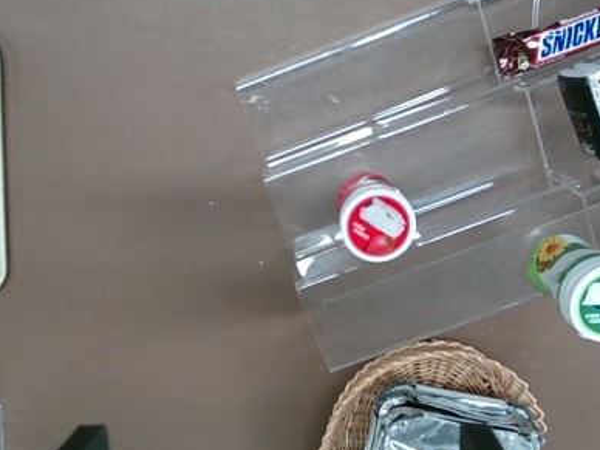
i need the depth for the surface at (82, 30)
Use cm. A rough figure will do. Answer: approx. 56 cm
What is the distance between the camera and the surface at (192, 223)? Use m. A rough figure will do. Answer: approx. 0.60 m
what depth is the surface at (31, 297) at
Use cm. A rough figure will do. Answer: approx. 63 cm
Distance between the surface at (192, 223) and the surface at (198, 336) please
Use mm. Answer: approx. 119 mm
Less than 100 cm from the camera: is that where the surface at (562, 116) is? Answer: yes
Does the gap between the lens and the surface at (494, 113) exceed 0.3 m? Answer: yes
